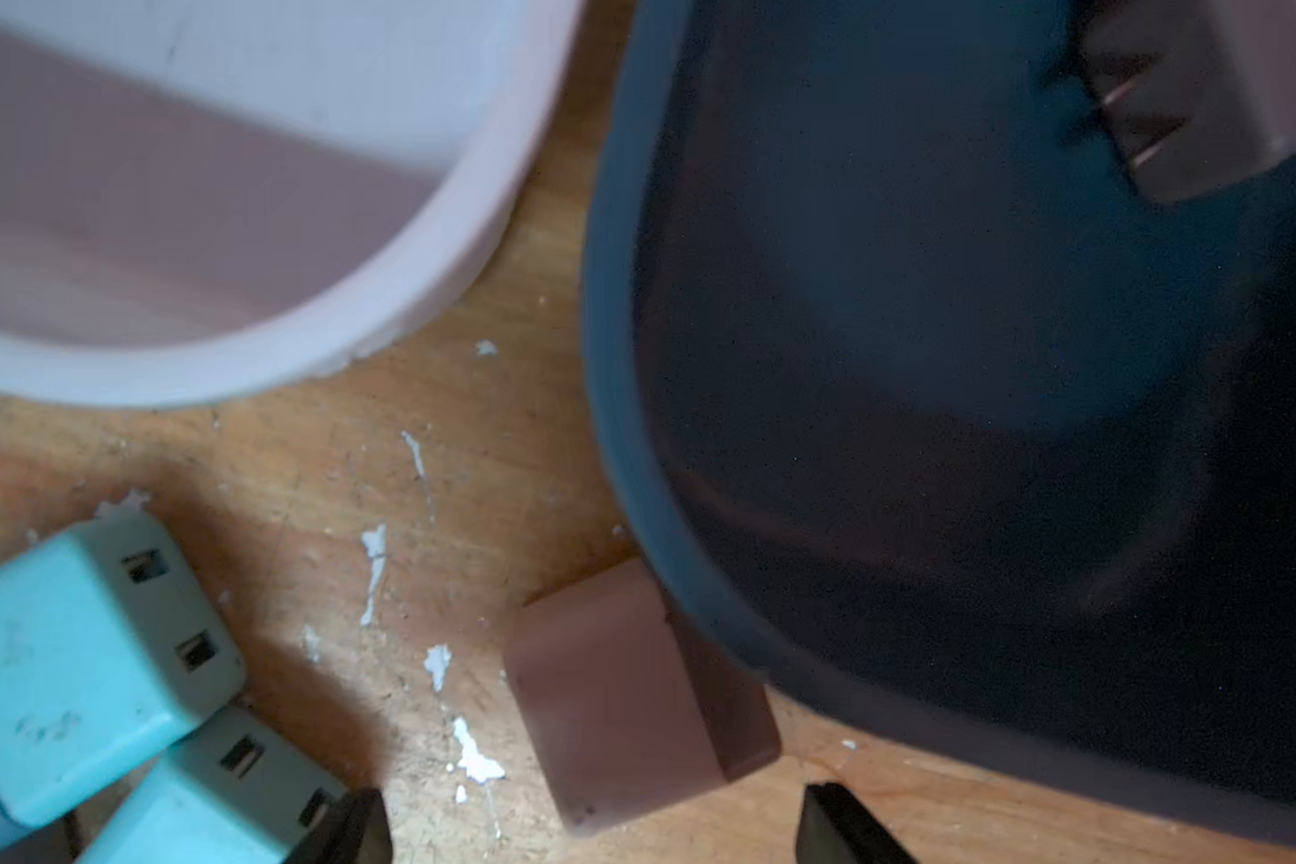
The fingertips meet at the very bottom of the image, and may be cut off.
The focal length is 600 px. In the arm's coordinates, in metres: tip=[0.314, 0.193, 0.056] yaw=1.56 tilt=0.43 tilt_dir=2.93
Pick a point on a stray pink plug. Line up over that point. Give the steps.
Stray pink plug: pixel (617, 706)
Going straight down, the gripper lands at: (589, 767)
Gap right in the picture ≈ 0.005 m
Gap up in the picture ≈ 0.011 m
Picture right, in the arm's axes = (cos(yaw), sin(yaw)) = (cos(1.56), sin(1.56)) = (0.011, 1.000)
Picture up, in the arm's axes = (-sin(yaw), cos(yaw)) = (-1.000, 0.011)
Move = gap right × picture right + gap up × picture up = 0.005 × (0.011, 1.000) + 0.011 × (-1.000, 0.011) = (-0.011, 0.005) m
New position = tip + move = (0.314, 0.193) + (-0.011, 0.005) = (0.303, 0.198) m
Length of the move = √((-0.011)² + 0.005²) = 0.012 m
Already lined up (within 0.02 m)? 0.012 < 0.02, so yes
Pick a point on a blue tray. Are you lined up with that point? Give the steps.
Blue tray: pixel (910, 376)
Going straight down, the gripper lands at: (589, 767)
Gap right in the picture ≈ 0.074 m
Gap up in the picture ≈ 0.072 m
Picture right, in the arm's axes = (cos(yaw), sin(yaw)) = (cos(1.56), sin(1.56)) = (0.011, 1.000)
Picture up, in the arm's axes = (-sin(yaw), cos(yaw)) = (-1.000, 0.011)
Move = gap right × picture right + gap up × picture up = 0.074 × (0.011, 1.000) + 0.072 × (-1.000, 0.011) = (-0.071, 0.075) m
New position = tip + move = (0.314, 0.193) + (-0.071, 0.075) = (0.243, 0.268) m
Length of the move = √((-0.071)² + 0.075²) = 0.103 m
Lined up (within 0.02 m)? 0.103 ≥ 0.02, so no
